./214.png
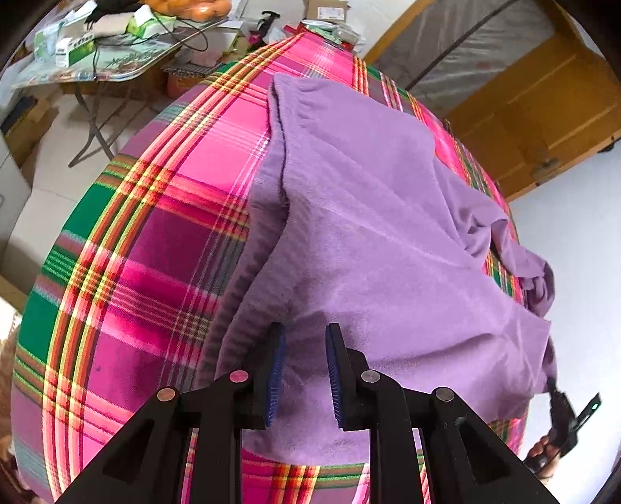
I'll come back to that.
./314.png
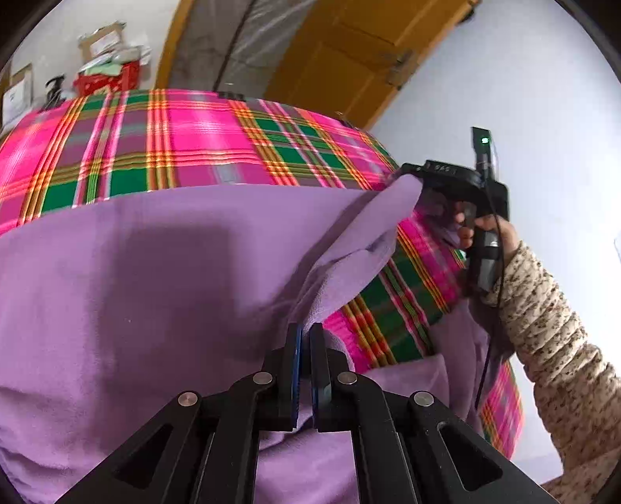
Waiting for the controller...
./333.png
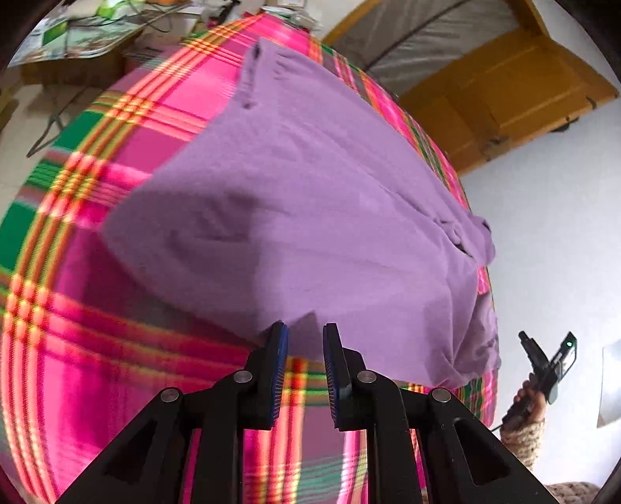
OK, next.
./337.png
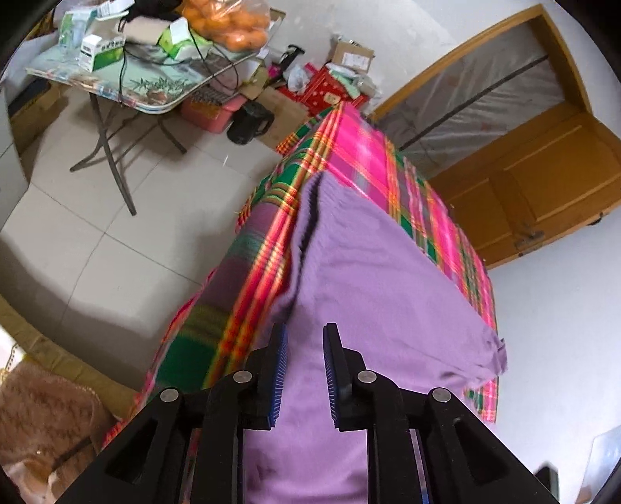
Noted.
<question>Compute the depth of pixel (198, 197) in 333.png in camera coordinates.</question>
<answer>~119 millimetres</answer>
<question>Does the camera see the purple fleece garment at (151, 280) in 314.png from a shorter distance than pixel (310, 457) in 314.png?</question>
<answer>no</answer>
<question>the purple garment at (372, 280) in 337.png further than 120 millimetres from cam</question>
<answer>yes</answer>
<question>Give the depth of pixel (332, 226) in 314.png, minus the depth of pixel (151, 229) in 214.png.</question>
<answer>137 millimetres</answer>
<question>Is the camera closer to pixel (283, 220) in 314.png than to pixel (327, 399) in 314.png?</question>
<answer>no</answer>
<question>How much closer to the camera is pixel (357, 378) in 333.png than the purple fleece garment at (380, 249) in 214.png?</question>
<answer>85 millimetres</answer>
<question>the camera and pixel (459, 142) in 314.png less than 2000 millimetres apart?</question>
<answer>yes</answer>
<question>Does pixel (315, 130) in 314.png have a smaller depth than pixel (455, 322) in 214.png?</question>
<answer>no</answer>
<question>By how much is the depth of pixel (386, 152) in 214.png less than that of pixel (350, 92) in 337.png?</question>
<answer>776 millimetres</answer>
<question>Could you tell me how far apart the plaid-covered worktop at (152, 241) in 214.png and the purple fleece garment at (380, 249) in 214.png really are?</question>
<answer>~143 millimetres</answer>
